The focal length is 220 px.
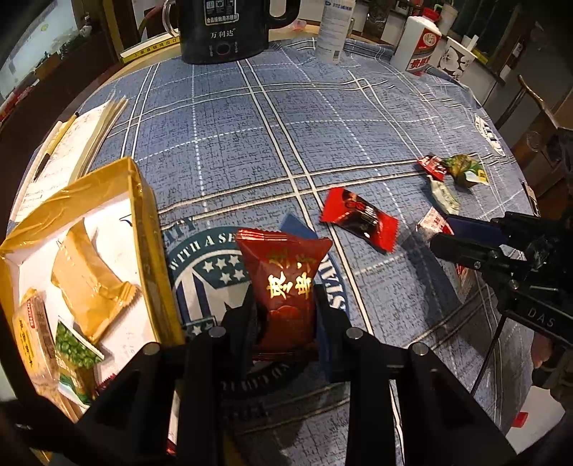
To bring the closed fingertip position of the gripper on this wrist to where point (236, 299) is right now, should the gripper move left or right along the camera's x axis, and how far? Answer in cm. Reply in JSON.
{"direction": "left", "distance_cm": 3.1}

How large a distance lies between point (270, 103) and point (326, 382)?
268 mm

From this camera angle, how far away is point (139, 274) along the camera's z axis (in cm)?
9.5

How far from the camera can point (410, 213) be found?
0.178 m

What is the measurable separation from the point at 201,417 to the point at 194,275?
4.33 inches

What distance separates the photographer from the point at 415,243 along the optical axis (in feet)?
0.545

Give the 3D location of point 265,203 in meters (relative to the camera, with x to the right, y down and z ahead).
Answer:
(-0.014, -0.025, 0.165)

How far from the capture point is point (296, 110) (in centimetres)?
21.4

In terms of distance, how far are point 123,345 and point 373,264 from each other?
195 mm

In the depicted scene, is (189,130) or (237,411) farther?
(189,130)

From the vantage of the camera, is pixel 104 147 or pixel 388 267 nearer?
pixel 388 267

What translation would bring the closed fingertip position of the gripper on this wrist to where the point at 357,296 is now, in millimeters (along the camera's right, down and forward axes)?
(52, 7, 15)

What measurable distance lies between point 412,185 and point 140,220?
9.15 inches

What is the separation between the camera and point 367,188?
0.182 m

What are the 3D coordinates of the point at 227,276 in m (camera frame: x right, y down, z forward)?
(-0.038, 0.027, 0.142)

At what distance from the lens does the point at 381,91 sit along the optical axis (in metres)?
0.241

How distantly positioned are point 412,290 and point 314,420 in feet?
0.400

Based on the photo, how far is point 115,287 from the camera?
0.110 metres

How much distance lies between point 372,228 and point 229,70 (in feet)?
0.949

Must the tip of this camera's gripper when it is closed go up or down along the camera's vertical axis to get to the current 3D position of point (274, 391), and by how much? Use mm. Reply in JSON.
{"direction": "down", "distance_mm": 65}

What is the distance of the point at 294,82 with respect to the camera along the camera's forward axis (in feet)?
0.790

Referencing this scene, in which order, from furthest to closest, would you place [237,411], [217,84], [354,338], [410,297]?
1. [217,84]
2. [410,297]
3. [237,411]
4. [354,338]

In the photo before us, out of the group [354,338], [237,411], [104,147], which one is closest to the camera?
[354,338]

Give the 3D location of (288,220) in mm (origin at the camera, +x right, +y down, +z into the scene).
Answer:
(3, -12, 162)

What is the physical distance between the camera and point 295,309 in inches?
3.75

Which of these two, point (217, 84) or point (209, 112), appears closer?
point (209, 112)

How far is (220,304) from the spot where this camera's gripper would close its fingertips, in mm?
43
